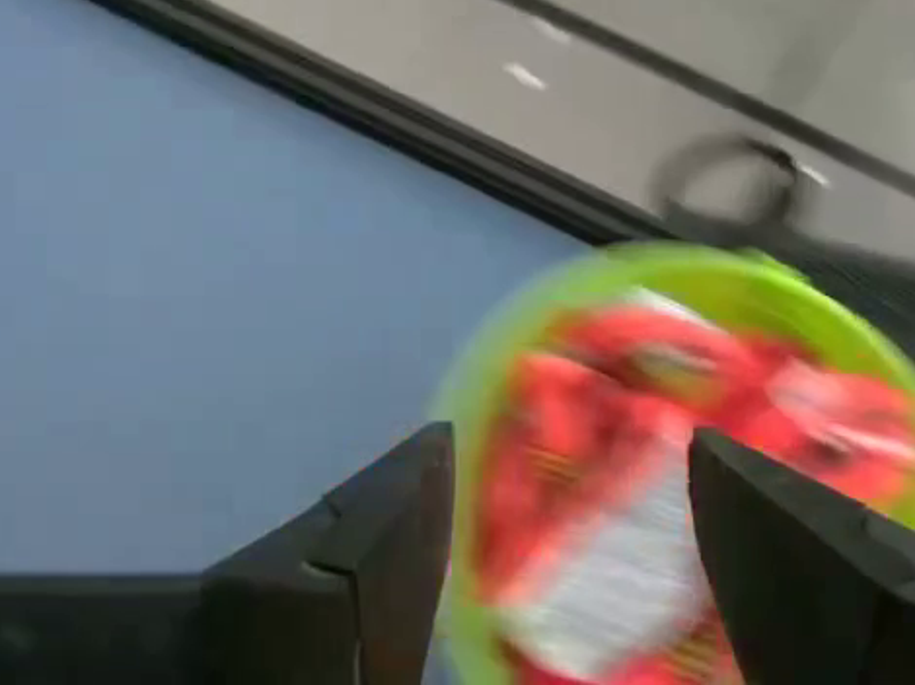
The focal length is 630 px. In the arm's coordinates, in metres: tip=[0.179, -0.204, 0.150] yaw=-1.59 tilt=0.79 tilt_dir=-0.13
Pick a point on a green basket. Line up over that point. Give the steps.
Green basket: at (477, 401)
Spot straight below the gripper: (540, 495)
Gap right in the image ≈ -0.015 m
Gap up in the image ≈ 0.023 m
Image right, in the arm's axes = (cos(yaw), sin(yaw)) = (cos(-1.59), sin(-1.59)) = (-0.019, -1.000)
Image up, in the arm's axes = (-sin(yaw), cos(yaw)) = (1.000, -0.019)
Move = gap right × image right + gap up × image up = -0.015 × (-0.019, -1.000) + 0.023 × (1.000, -0.019) = (0.023, 0.015) m
New position = tip + move = (0.179, -0.204) + (0.023, 0.015) = (0.202, -0.189) m
Distance to move = √(0.023² + 0.015²) = 0.027 m
Lined up before the move (within 0.02 m)? 0.027 ≥ 0.02, so no
